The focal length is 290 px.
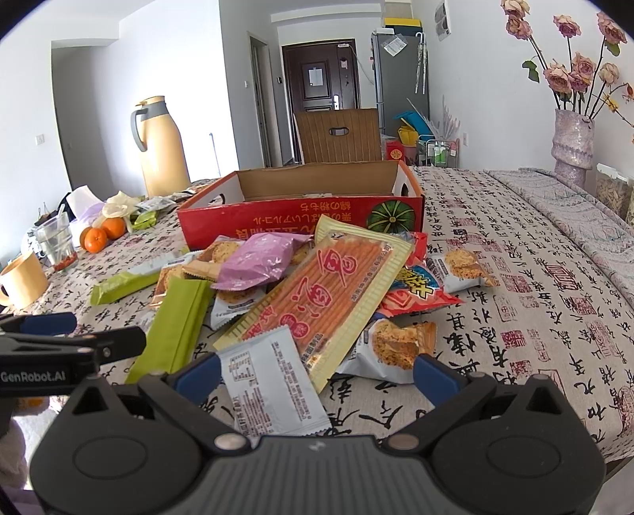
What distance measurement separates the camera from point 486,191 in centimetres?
56.2

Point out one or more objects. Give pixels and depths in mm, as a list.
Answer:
- pale grey packet [273,380]: 193 mm
- tablecloth [515,317]: 234 mm
- long orange stick packet [328,294]: 237 mm

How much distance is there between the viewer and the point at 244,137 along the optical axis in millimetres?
2866

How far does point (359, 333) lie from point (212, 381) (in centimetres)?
12.5

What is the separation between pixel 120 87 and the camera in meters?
2.258

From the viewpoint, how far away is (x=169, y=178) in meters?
0.730

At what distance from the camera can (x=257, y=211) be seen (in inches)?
13.90

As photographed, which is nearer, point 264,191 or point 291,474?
point 291,474

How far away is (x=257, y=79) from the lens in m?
3.111

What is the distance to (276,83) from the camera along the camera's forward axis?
3665 millimetres

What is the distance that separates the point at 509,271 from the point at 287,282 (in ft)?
0.855

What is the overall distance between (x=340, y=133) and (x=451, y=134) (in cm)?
128.7

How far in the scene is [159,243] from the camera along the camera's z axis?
46.3 centimetres

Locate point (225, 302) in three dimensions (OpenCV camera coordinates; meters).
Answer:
(-0.088, 0.015, 0.272)

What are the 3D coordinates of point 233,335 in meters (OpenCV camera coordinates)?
(-0.070, 0.040, 0.234)

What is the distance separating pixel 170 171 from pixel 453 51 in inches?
84.45

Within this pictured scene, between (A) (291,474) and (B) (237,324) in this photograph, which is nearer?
(A) (291,474)

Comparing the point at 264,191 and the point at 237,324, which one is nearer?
the point at 237,324
